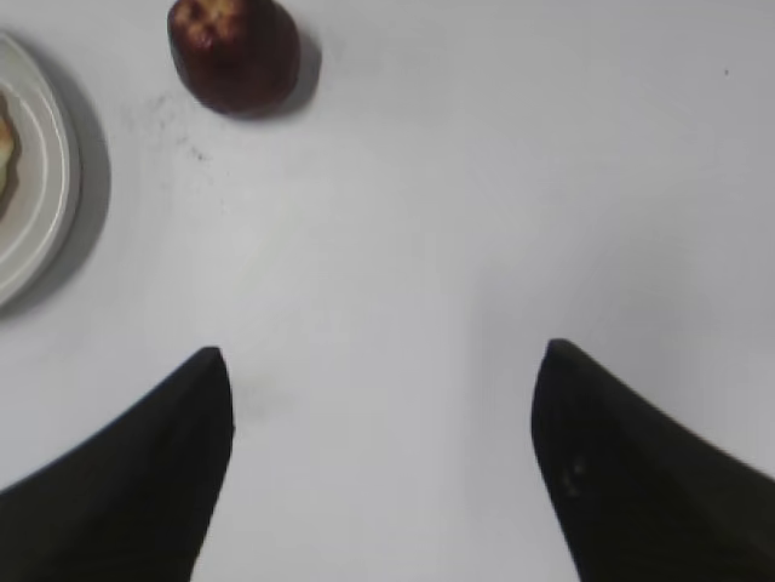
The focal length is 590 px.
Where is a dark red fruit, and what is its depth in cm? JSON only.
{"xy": [233, 51], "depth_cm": 29.9}
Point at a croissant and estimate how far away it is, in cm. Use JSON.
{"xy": [5, 152], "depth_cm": 35.6}
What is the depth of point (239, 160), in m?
0.373
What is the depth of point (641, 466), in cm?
7.7
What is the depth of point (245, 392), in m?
0.375
